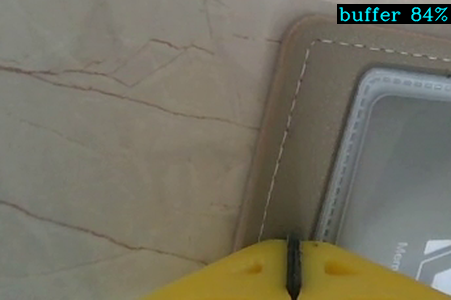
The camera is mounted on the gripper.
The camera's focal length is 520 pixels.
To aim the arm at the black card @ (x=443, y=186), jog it 3 centimetres right and 1 centimetre up.
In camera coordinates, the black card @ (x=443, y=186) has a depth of 10 centimetres.
